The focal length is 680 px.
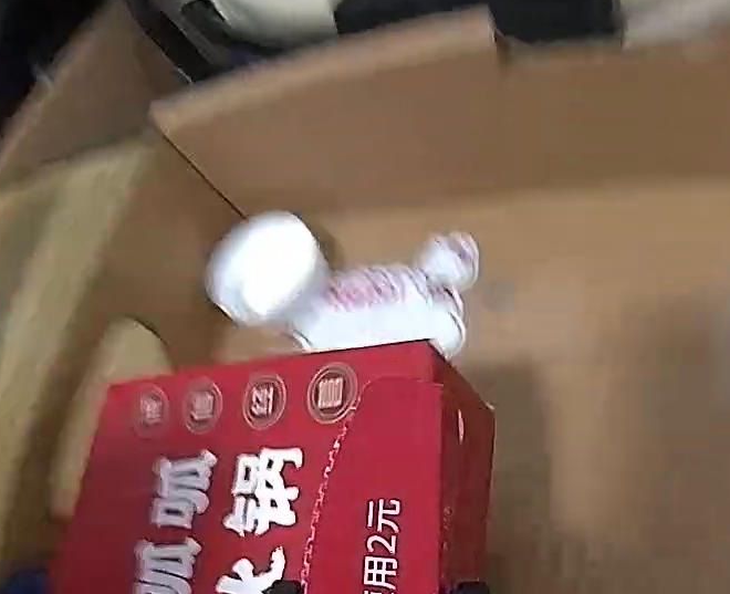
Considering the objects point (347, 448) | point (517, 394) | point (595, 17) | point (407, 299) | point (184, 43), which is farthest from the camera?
point (184, 43)

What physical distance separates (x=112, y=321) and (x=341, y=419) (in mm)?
110

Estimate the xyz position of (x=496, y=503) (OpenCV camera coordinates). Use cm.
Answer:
(3.5, 5.4, 17.1)

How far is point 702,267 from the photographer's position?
17.9 centimetres

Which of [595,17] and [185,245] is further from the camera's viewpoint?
[595,17]

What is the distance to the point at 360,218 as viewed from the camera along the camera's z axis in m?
0.246

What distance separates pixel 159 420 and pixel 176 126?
0.368 feet

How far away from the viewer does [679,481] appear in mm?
153

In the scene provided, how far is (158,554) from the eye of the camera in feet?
0.451

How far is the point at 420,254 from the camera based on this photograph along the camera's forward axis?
22.6cm

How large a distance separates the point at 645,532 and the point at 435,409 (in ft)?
0.231

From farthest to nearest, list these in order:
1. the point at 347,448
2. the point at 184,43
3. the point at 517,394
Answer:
1. the point at 184,43
2. the point at 517,394
3. the point at 347,448

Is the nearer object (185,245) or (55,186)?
(185,245)

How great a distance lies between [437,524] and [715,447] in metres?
0.086

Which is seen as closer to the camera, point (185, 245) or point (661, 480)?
point (661, 480)

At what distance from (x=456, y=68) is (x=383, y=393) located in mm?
100

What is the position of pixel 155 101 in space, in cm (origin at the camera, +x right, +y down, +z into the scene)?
(-19.0, -18.5, 59.1)

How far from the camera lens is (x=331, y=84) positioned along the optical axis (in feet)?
0.650

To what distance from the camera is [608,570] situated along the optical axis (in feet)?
0.488

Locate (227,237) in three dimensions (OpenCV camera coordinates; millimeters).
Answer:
(-51, -23, 254)

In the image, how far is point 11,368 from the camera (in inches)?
12.75

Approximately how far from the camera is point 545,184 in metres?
0.212

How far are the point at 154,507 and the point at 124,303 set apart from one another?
90 millimetres
